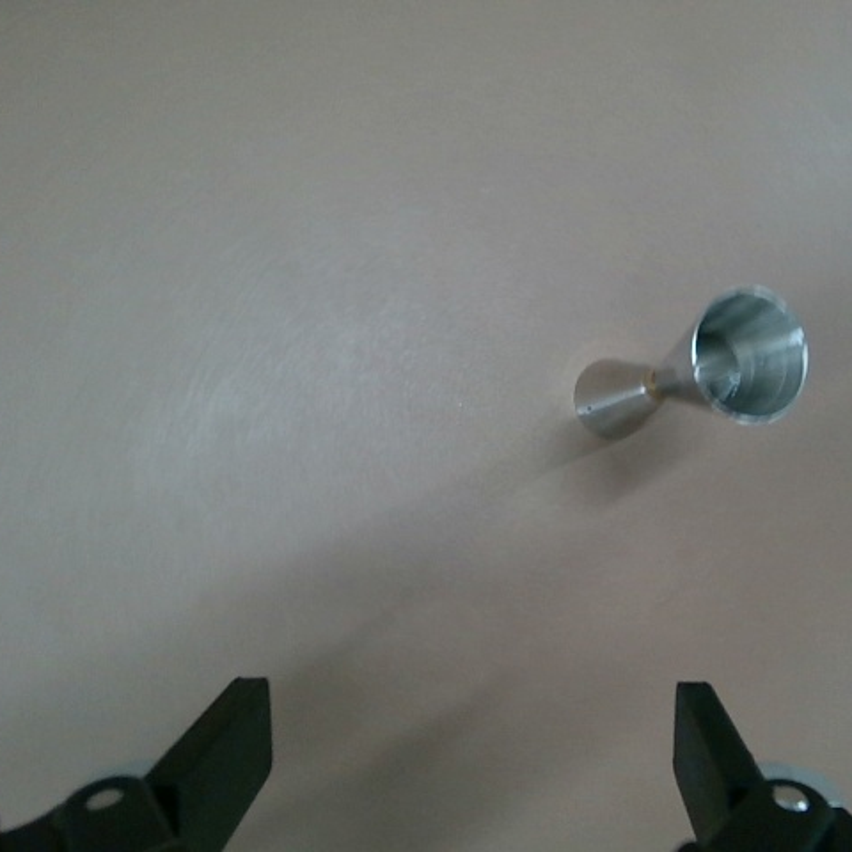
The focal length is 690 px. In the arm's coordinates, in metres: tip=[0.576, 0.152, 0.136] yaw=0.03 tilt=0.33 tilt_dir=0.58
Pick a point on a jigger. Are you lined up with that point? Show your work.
Jigger: pixel (739, 362)
Spot straight below the gripper: (405, 602)
Gap right in the picture: about 0.124 m
Gap up in the picture: about 0.097 m
Picture right, in the arm's axes = (cos(yaw), sin(yaw)) = (cos(0.03), sin(0.03)) = (1.000, 0.030)
Picture up, in the arm's axes = (-sin(yaw), cos(yaw)) = (-0.030, 1.000)
Move = gap right * picture right + gap up * picture up = 0.124 * (1.000, 0.030) + 0.097 * (-0.030, 1.000) = (0.121, 0.101) m
New position = tip + move = (0.576, 0.152) + (0.121, 0.101) = (0.697, 0.253) m
Length of the move = sqrt(0.121^2 + 0.101^2) = 0.158 m
Lined up (within 0.02 m)? 0.158 >= 0.02, so no
